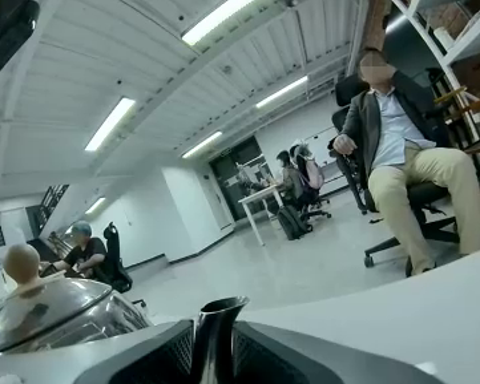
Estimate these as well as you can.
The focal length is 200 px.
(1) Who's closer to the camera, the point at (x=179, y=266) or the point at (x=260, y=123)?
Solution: The point at (x=179, y=266).
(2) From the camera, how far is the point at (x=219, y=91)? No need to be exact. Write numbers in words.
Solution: Three hundred seventy-two centimetres.
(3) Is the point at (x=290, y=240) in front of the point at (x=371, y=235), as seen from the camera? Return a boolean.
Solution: False
